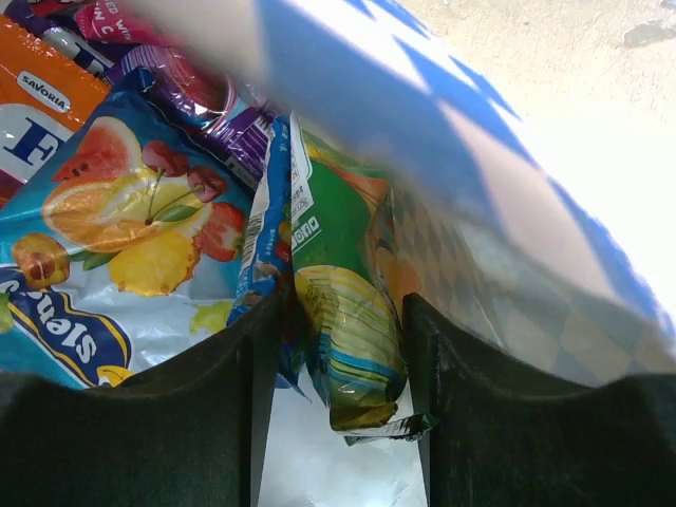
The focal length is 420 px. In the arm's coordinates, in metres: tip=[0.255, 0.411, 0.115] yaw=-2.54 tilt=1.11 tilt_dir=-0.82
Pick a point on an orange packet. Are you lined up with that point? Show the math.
Orange packet: pixel (41, 91)
Going straight down, the gripper lands at: (341, 303)
Gap right in the picture ~ -0.143 m
Gap up in the picture ~ 0.102 m
Picture right, in the arm's axes = (cos(yaw), sin(yaw)) = (cos(-2.54), sin(-2.54)) = (-0.824, -0.566)
Picture up, in the arm's axes = (-sin(yaw), cos(yaw)) = (0.566, -0.824)
Move = gap right * picture right + gap up * picture up = -0.143 * (-0.824, -0.566) + 0.102 * (0.566, -0.824) = (0.176, -0.003) m
New position = tip + move = (0.255, 0.411) + (0.176, -0.003) = (0.431, 0.408) m
Distance to move = sqrt(0.176**2 + (-0.003)**2) = 0.176 m
Lined up (within 0.02 m)? 0.176 >= 0.02, so no
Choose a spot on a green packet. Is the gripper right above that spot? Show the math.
Green packet: pixel (338, 231)
Going straight down, the gripper lands at: (341, 303)
Gap right in the picture ~ 0.005 m
Gap up in the picture ~ 0.021 m
Picture right, in the arm's axes = (cos(yaw), sin(yaw)) = (cos(-2.54), sin(-2.54)) = (-0.824, -0.566)
Picture up, in the arm's axes = (-sin(yaw), cos(yaw)) = (0.566, -0.824)
Move = gap right * picture right + gap up * picture up = 0.005 * (-0.824, -0.566) + 0.021 * (0.566, -0.824) = (0.008, -0.020) m
New position = tip + move = (0.255, 0.411) + (0.008, -0.020) = (0.263, 0.391) m
Distance to move = sqrt(0.008**2 + (-0.020)**2) = 0.022 m
Lined up (within 0.02 m)? 0.022 >= 0.02, so no
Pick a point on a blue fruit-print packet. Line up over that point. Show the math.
Blue fruit-print packet: pixel (117, 244)
Going straight down, the gripper lands at: (341, 303)
Gap right in the picture ~ -0.110 m
Gap up in the picture ~ 0.031 m
Picture right, in the arm's axes = (cos(yaw), sin(yaw)) = (cos(-2.54), sin(-2.54)) = (-0.824, -0.566)
Picture up, in the arm's axes = (-sin(yaw), cos(yaw)) = (0.566, -0.824)
Move = gap right * picture right + gap up * picture up = -0.110 * (-0.824, -0.566) + 0.031 * (0.566, -0.824) = (0.108, 0.037) m
New position = tip + move = (0.255, 0.411) + (0.108, 0.037) = (0.363, 0.448) m
Distance to move = sqrt(0.108**2 + 0.037**2) = 0.114 m
Already lined up (within 0.02 m)? 0.114 >= 0.02, so no
